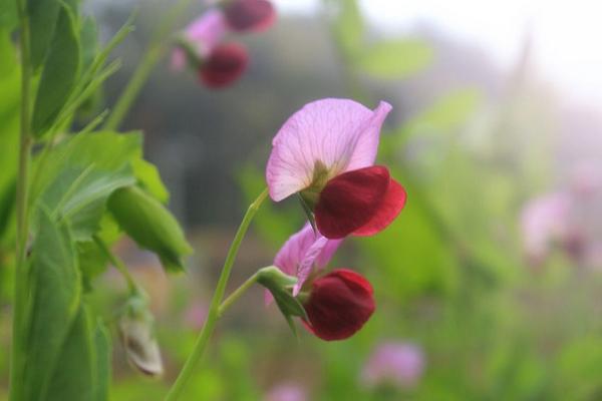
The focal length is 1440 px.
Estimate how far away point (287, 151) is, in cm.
27.9
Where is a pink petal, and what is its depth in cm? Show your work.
Pixel: (323, 143)
Edges: (266, 175), (389, 105)
Size in the image = sqrt((389 - 266)^2 + (175 - 105)^2) = 142 px
Actual size ≈ 2.8 cm
Depth = focal length * actual size / size in the image = 1440 * 2.8 / 142 = 28.4 cm
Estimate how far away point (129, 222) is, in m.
0.303
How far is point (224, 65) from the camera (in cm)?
42.2
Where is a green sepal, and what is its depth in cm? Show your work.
Pixel: (282, 293)
Edges: (267, 267), (296, 334)
Size in the image = sqrt((296 - 267)^2 + (334 - 267)^2) = 73 px
Actual size ≈ 1.5 cm
Depth = focal length * actual size / size in the image = 1440 * 1.5 / 73 = 29.6 cm
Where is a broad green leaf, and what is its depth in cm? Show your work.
Pixel: (86, 177)
Edges: (53, 214), (124, 134)
Size in the image = sqrt((124 - 53)^2 + (214 - 134)^2) = 107 px
Actual size ≈ 2.2 cm
Depth = focal length * actual size / size in the image = 1440 * 2.2 / 107 = 29.6 cm
